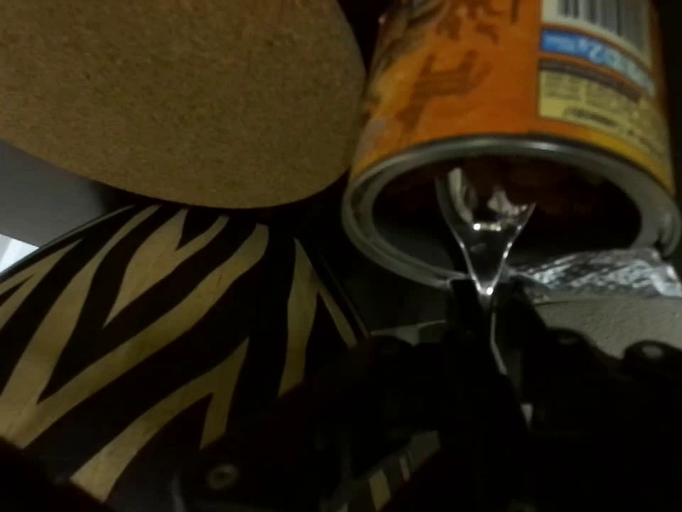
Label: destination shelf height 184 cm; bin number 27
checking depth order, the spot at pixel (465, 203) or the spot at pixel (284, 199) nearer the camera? Of the spot at pixel (465, 203) and the spot at pixel (284, 199), the lower depth value goes to the spot at pixel (465, 203).
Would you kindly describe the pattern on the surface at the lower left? Zebra-like dark and tan stripes
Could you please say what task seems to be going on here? The gripper seems to be moving a shiny utensil-like object at the mouth of an open can.
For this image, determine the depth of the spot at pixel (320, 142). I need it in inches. Judging by eye, the spot at pixel (320, 142) is 8.1 inches from the camera.
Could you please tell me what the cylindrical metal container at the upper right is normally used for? It is normally used for storing and preserving food or similar goods.
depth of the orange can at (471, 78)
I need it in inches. The distance from the camera to the orange can at (471, 78) comes out to 4.1 inches.
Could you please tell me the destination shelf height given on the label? 184 cm
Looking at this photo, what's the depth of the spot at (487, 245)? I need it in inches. Relative to the camera, the spot at (487, 245) sits at a depth of 5.7 inches.
